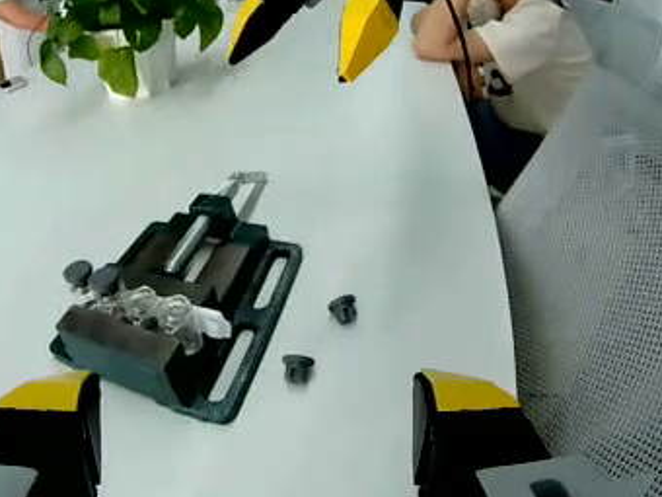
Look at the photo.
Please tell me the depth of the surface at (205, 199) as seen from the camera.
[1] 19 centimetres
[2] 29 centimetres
[2] 29 centimetres
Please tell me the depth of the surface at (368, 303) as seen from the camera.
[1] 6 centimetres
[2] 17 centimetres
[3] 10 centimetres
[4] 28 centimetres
[4] 28 centimetres
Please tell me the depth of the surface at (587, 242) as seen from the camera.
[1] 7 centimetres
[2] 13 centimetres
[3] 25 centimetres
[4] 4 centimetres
[3] 25 centimetres
